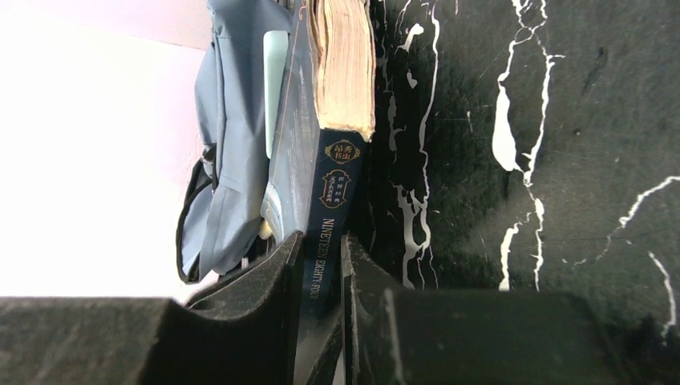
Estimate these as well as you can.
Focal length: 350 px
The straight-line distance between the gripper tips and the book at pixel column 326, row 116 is 58 millimetres.
